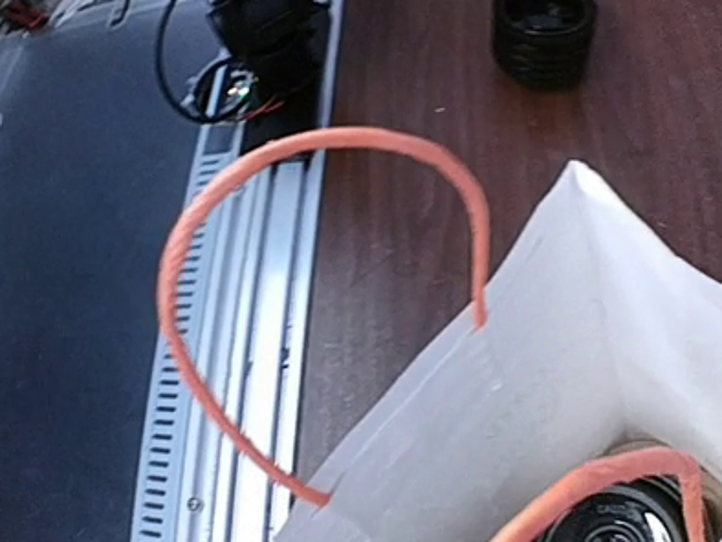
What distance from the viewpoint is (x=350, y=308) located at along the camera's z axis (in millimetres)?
476

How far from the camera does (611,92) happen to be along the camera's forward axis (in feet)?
1.676

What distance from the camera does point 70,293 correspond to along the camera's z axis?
0.537 meters

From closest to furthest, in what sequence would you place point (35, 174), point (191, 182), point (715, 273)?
1. point (715, 273)
2. point (191, 182)
3. point (35, 174)

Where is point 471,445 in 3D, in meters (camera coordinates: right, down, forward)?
(0.053, 0.084, 0.289)

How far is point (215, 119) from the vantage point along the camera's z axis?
0.563 meters

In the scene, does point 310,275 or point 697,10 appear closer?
point 310,275

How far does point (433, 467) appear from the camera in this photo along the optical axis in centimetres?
27.8

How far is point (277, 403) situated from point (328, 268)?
0.114 metres

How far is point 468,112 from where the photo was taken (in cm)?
53.1

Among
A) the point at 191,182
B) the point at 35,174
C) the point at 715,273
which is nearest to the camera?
the point at 715,273

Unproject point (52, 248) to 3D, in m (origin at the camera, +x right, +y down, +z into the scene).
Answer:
(-0.306, -0.024, 0.566)

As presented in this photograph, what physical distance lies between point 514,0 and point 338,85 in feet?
0.600

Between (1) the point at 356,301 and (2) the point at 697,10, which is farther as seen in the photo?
(2) the point at 697,10

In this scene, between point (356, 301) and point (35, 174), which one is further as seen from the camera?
point (35, 174)

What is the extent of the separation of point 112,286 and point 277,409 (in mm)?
199

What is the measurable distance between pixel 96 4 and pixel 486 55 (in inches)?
20.85

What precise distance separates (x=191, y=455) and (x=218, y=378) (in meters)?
0.064

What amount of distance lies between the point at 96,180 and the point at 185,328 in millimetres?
209

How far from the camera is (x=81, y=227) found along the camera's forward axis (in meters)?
0.568

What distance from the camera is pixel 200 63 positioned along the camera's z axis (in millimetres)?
629

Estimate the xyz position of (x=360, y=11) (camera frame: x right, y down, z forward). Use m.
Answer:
(-0.001, -0.272, 0.615)

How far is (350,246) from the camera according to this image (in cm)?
49.8
